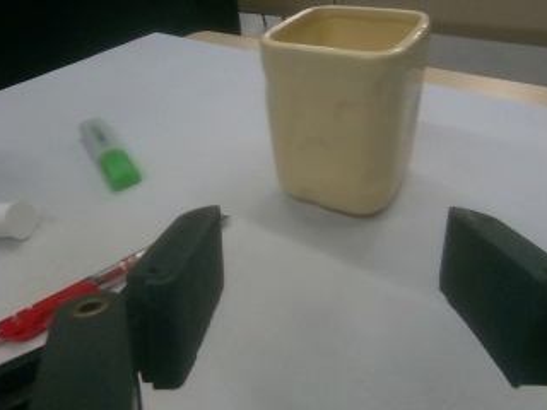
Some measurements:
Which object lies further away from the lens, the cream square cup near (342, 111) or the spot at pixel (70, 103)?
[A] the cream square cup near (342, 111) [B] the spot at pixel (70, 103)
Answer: B
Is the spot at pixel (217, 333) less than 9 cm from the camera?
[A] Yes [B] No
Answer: B
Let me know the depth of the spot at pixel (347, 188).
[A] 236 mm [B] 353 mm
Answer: A
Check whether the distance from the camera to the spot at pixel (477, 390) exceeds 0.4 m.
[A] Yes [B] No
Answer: B
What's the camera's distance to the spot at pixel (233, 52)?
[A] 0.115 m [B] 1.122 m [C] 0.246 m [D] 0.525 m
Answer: D
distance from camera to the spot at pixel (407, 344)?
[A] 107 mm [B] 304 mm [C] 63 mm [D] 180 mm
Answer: D
